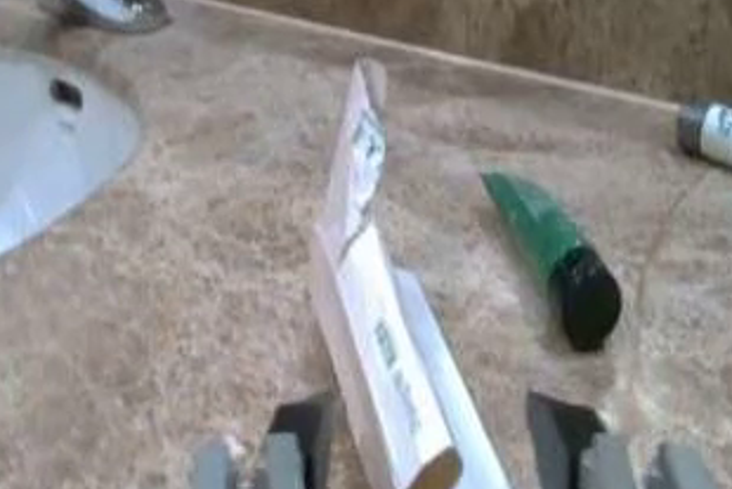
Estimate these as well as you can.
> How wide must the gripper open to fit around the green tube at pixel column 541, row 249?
about 0.021 metres
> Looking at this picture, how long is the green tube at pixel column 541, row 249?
about 0.076 metres
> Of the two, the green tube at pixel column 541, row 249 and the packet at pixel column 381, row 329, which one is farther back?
the green tube
